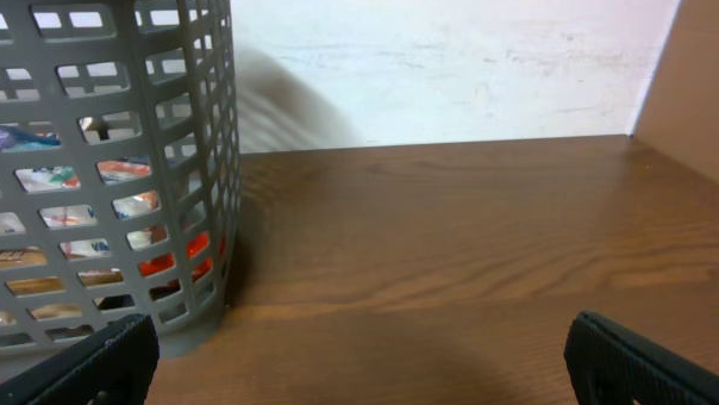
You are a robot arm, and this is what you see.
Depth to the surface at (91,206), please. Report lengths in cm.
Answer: ~19.5 cm
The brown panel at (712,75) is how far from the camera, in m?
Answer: ~0.518 m
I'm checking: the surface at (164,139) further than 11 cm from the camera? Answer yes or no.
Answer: Yes
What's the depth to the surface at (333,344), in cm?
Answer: ~29.9 cm
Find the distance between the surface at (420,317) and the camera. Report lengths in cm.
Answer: ~32.2 cm
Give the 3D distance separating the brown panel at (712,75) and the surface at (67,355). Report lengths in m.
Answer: ~0.726 m
